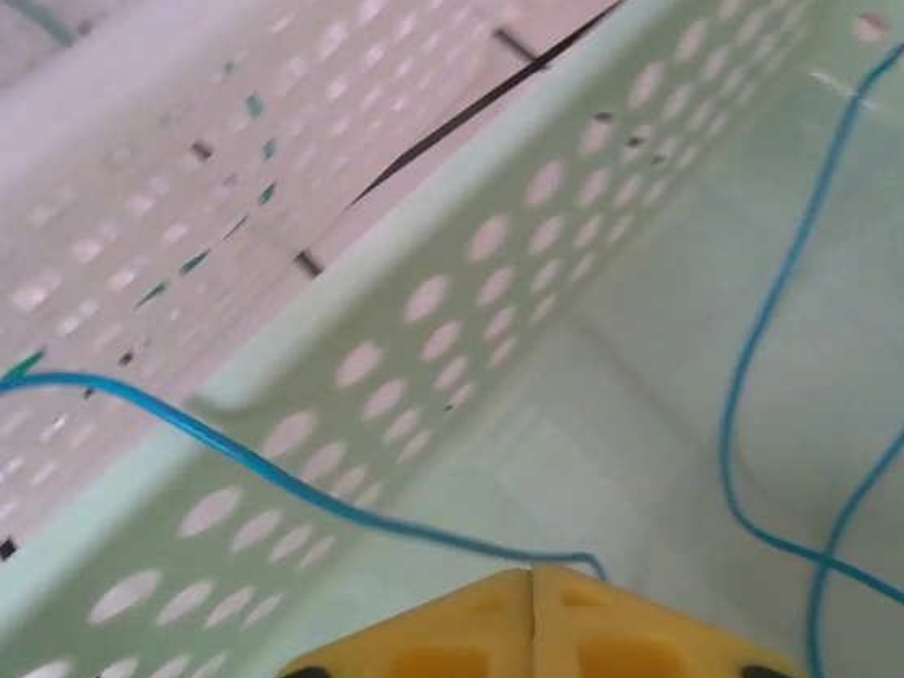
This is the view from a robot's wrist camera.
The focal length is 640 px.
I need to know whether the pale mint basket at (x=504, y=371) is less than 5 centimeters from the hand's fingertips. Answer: no
